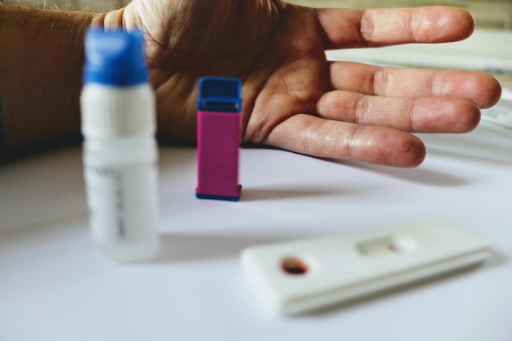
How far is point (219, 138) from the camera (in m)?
0.29
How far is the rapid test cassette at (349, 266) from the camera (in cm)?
25.8
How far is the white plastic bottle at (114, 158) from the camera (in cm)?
25.0
